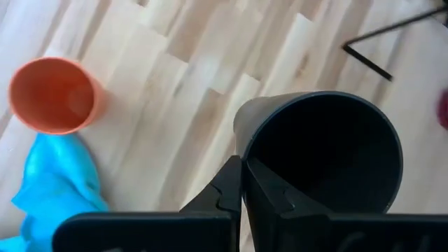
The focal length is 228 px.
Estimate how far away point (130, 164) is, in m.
0.346
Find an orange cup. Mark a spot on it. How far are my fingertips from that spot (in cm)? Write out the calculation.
Where the fingertips would meet: at (246, 167), depth ≈ 11.0 cm
Orange cup: at (52, 94), depth ≈ 27.5 cm
Ahead = object depth − fingertip depth = 27.5 − 11.0 = 16.5 cm
Right of the fingertips ≈ -22.3 cm
Down from the fingertips ≈ -6.0 cm
Total distance = √(ahead² + right² + down²) = √(16.5² + (-22.3)² + (-6.0)²) = 28.4 cm
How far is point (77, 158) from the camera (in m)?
0.304
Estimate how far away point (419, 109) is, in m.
0.292
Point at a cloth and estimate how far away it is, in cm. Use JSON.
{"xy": [52, 185], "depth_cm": 28.2}
